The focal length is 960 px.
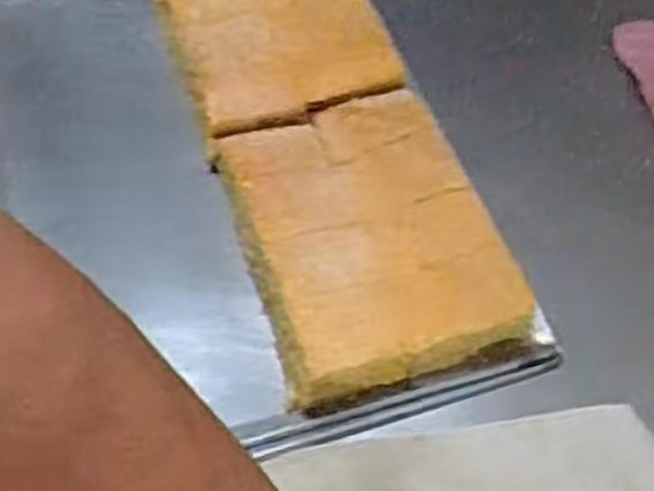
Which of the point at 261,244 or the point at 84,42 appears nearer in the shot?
the point at 261,244

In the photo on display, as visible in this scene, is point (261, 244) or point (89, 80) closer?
point (261, 244)

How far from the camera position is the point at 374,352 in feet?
1.856

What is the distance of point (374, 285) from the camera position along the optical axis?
0.597m

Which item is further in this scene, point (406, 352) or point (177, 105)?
point (177, 105)

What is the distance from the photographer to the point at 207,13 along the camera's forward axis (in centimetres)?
74.2

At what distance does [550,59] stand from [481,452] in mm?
350

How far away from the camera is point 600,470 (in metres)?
0.574

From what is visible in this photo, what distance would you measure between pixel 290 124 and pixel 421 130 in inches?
3.87

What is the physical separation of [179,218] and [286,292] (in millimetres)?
144

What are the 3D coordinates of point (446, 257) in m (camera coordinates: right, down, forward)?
(0.076, 0.008, 0.607)

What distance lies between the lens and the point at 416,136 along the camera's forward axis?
684 mm

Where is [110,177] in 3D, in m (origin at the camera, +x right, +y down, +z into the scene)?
(-0.162, -0.051, 0.730)

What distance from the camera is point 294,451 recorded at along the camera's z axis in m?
0.587

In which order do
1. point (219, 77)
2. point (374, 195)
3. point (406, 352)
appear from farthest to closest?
1. point (219, 77)
2. point (374, 195)
3. point (406, 352)

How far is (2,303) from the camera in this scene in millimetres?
302

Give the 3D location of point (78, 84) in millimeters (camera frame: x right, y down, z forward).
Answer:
(-196, -127, 767)

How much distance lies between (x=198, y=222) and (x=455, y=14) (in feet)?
0.887

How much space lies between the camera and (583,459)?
1.900 feet

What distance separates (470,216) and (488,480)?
0.557 ft

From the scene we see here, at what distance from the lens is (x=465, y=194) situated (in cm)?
64.2

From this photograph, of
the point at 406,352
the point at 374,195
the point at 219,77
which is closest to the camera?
the point at 406,352

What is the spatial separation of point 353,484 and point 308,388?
6.3 centimetres
